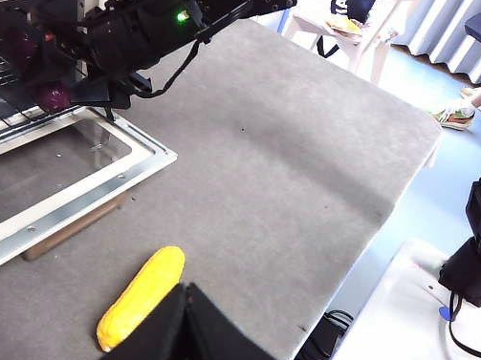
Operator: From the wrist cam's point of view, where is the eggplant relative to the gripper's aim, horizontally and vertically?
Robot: Go 151 millimetres to the left and 19 millimetres up.
